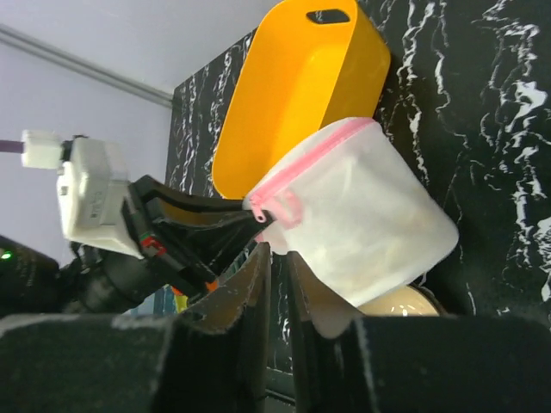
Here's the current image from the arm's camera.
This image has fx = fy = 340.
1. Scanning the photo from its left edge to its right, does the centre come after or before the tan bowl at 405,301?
before
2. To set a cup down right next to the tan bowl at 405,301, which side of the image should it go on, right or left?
right
